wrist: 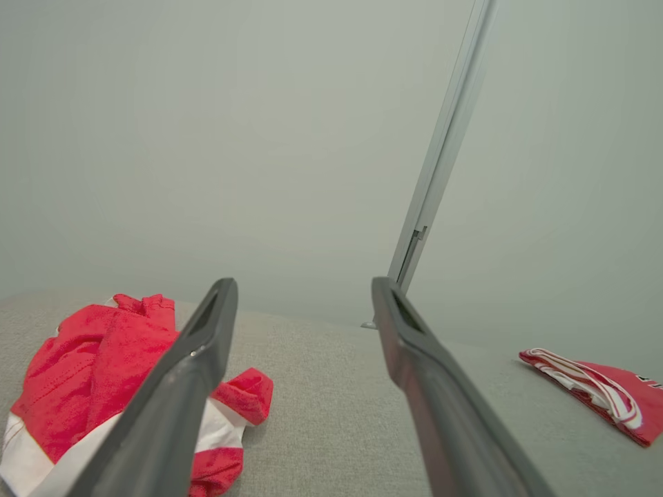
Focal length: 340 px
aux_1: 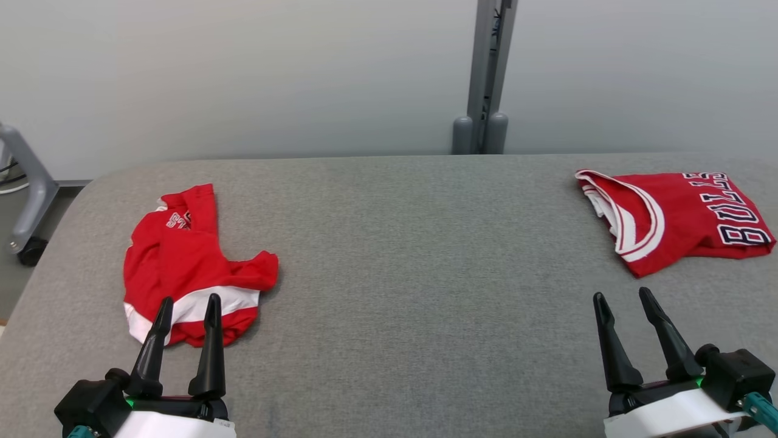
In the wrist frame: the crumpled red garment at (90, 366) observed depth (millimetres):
247
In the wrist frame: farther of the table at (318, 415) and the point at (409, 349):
table at (318, 415)
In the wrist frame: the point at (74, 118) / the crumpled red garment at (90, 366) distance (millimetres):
565
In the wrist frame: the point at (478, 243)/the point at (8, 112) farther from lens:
point at (478, 243)
